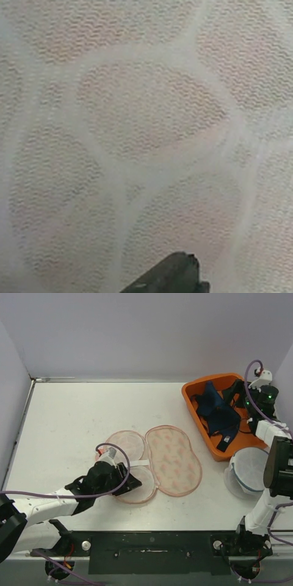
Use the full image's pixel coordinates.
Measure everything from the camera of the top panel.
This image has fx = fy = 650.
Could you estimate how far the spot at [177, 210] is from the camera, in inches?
7.0
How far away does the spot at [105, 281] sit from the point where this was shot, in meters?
0.170
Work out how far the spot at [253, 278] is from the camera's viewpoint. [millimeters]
186
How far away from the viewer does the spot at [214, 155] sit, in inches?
7.1
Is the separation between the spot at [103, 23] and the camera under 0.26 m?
yes
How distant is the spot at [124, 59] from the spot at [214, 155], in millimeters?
38
